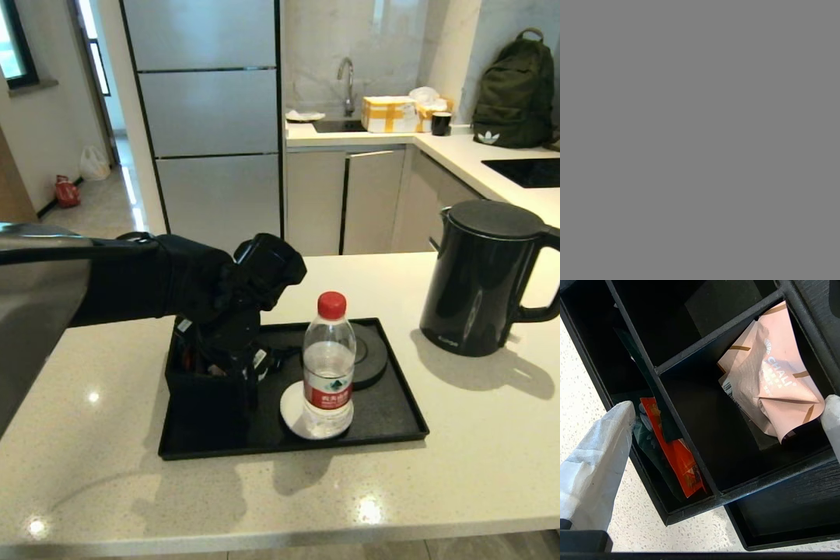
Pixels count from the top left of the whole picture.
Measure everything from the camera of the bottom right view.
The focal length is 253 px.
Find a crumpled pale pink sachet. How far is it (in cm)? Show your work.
Pixel: (775, 385)
Edge pixels: (747, 335), (809, 421)
Size in the image = √((809 − 747)² + (421 − 335)²) = 106 px
Real size ≈ 5.7 cm
Distance = focal length × real size ÷ size in the image = 253 × 5.7 ÷ 106 = 13.6 cm
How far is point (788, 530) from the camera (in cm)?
20.9
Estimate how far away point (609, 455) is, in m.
0.103
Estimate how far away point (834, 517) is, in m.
0.189
